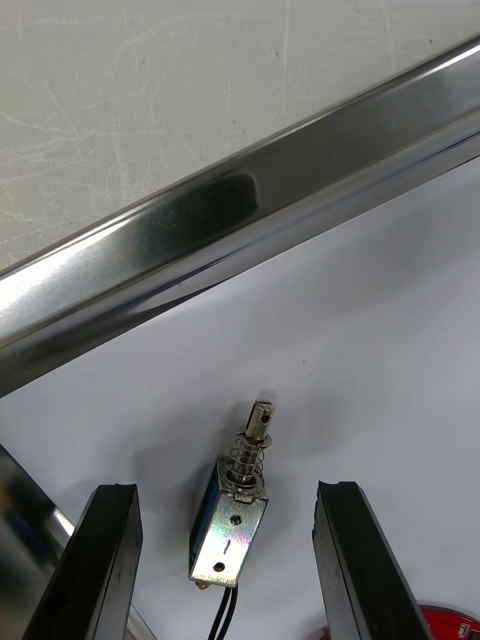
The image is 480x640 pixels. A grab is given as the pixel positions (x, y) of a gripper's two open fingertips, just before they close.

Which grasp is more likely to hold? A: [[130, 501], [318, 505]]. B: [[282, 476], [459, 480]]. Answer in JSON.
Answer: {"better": "A", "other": "misses"}

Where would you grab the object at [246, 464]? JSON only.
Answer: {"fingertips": [[171, 470], [294, 499]]}

